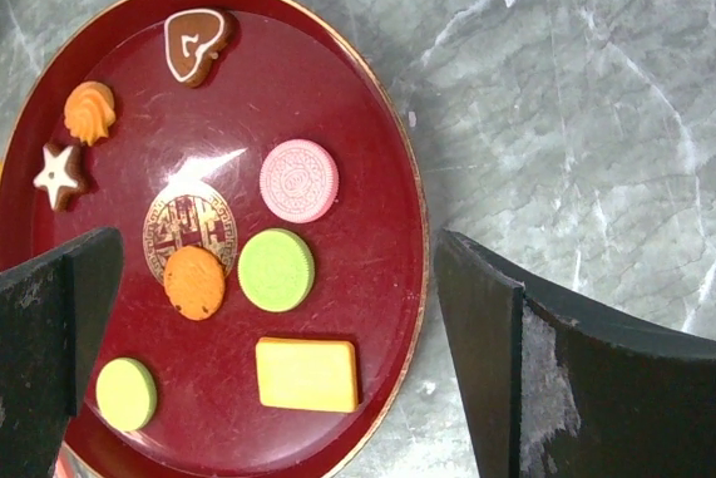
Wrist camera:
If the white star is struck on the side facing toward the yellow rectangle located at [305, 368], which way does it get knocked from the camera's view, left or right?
Left
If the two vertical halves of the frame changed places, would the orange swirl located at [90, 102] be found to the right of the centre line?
Yes
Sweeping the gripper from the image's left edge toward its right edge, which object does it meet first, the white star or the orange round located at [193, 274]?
The white star
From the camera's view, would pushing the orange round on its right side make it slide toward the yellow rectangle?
No
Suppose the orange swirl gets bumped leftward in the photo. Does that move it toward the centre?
No
